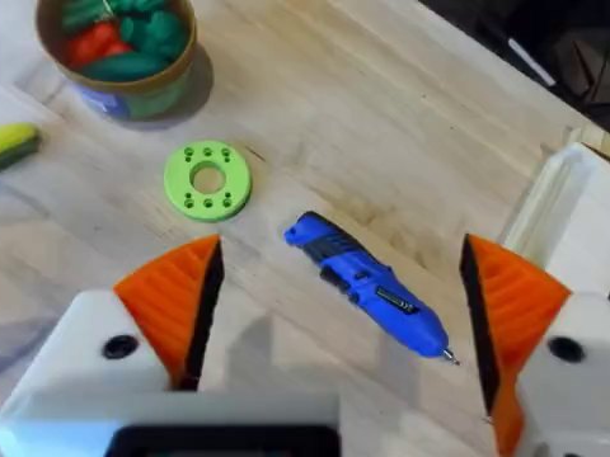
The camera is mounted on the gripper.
camera range to the screwdriver at [364, 286]: 47.1 cm
the spot at [170, 438] range from camera: 9.3 cm
the pale wooden box at [581, 217] distance to camera: 51.3 cm
the spot at [369, 112] distance from viewpoint: 56.6 cm
line length the spot at [422, 144] to the spot at [277, 90]: 18.8 cm
the spot at [284, 361] vs the spot at [594, 381] farther: the spot at [284, 361]
the spot at [55, 112] depth: 51.2 cm
the spot at [277, 90] z distance from camera: 55.6 cm
